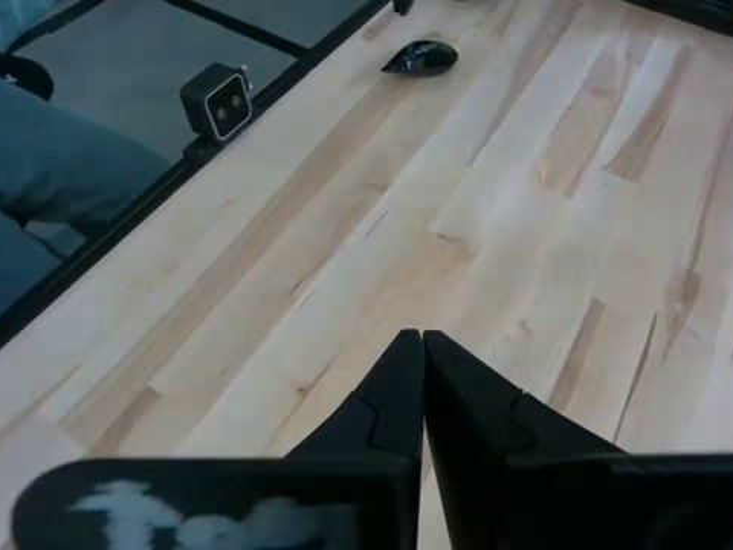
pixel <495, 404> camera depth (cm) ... 7
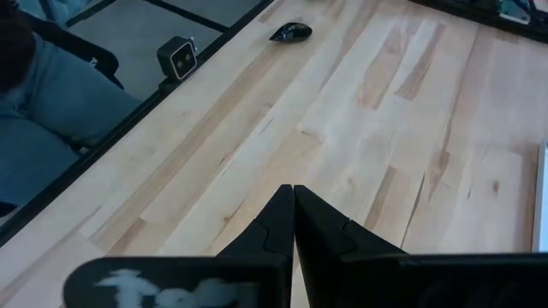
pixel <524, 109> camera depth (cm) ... 42
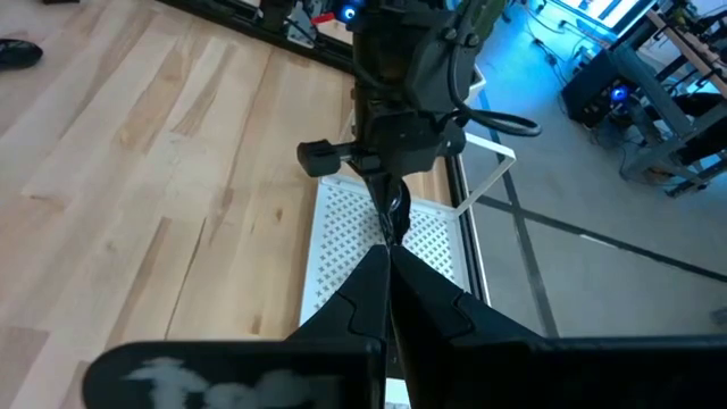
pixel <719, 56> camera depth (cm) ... 269
